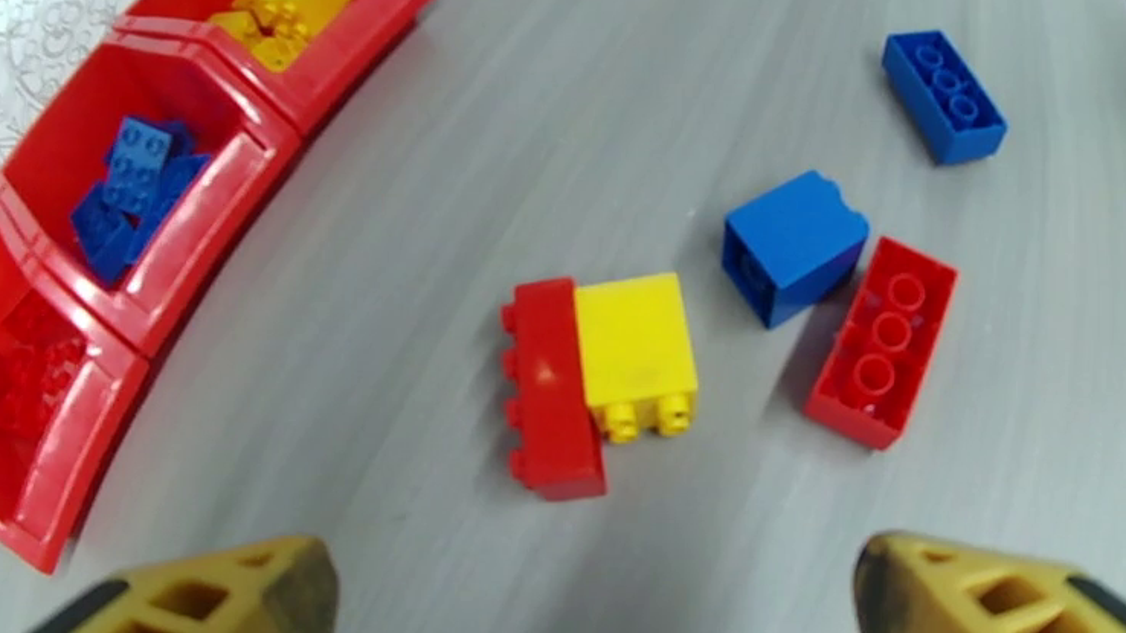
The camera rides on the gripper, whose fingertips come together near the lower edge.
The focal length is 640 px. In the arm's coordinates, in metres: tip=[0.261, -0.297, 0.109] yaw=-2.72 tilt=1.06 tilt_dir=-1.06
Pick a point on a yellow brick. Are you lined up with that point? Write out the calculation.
Yellow brick: pixel (636, 354)
Spot straight below the gripper: (637, 608)
Gap right in the picture: about 0.003 m
Gap up in the picture: about 0.071 m
Picture right, in the arm's axes = (cos(yaw), sin(yaw)) = (cos(-2.72), sin(-2.72)) = (-0.912, -0.409)
Picture up, in the arm's axes = (-sin(yaw), cos(yaw)) = (0.409, -0.912)
Move = gap right * picture right + gap up * picture up = 0.003 * (-0.912, -0.409) + 0.071 * (0.409, -0.912) = (0.026, -0.066) m
New position = tip + move = (0.261, -0.297) + (0.026, -0.066) = (0.287, -0.363) m
Distance to move = sqrt(0.026^2 + (-0.066)^2) = 0.071 m
Lined up (within 0.02 m)? 0.071 >= 0.02, so no
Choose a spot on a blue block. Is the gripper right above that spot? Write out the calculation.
Blue block: pixel (794, 244)
Spot straight below the gripper: (637, 608)
Gap right in the picture: about 0.055 m
Gap up in the picture: about 0.103 m
Picture right, in the arm's axes = (cos(yaw), sin(yaw)) = (cos(-2.72), sin(-2.72)) = (-0.912, -0.409)
Picture up, in the arm's axes = (-sin(yaw), cos(yaw)) = (0.409, -0.912)
Move = gap right * picture right + gap up * picture up = 0.055 * (-0.912, -0.409) + 0.103 * (0.409, -0.912) = (-0.008, -0.116) m
New position = tip + move = (0.261, -0.297) + (-0.008, -0.116) = (0.253, -0.413) m
Distance to move = sqrt((-0.008)^2 + (-0.116)^2) = 0.116 m
Lined up (within 0.02 m)? 0.116 >= 0.02, so no
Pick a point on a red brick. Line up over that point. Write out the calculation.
Red brick: pixel (553, 389)
Spot straight below the gripper: (637, 608)
Gap right in the picture: about -0.021 m
Gap up in the picture: about 0.062 m
Picture right, in the arm's axes = (cos(yaw), sin(yaw)) = (cos(-2.72), sin(-2.72)) = (-0.912, -0.409)
Picture up, in the arm's axes = (-sin(yaw), cos(yaw)) = (0.409, -0.912)
Move = gap right * picture right + gap up * picture up = -0.021 * (-0.912, -0.409) + 0.062 * (0.409, -0.912) = (0.045, -0.048) m
New position = tip + move = (0.261, -0.297) + (0.045, -0.048) = (0.306, -0.345) m
Distance to move = sqrt(0.045^2 + (-0.048)^2) = 0.066 m
Already lined up (within 0.02 m)? 0.066 >= 0.02, so no
